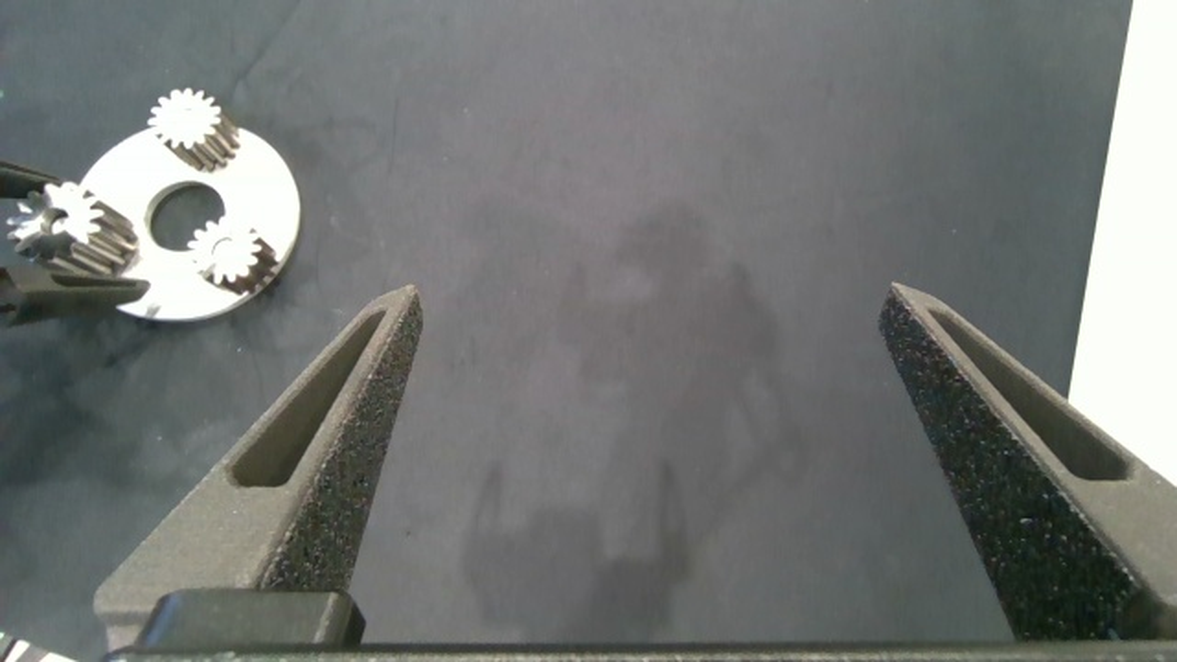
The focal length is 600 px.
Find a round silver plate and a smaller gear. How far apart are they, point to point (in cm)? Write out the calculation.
Round silver plate: at (137, 173), depth ≈ 38.7 cm
Smaller gear: at (234, 258), depth ≈ 35.1 cm
Difference in the image plane ≈ 10.5 cm
Depth difference = 38.7 - 35.1 = 3.6 cm
Total distance = sqrt(difference in the image plane^2 + depth difference^2) = sqrt(10.5^2 + 3.6^2) = 11.1 cm
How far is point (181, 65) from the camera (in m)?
0.42
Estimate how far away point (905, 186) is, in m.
0.44
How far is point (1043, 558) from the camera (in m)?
0.08
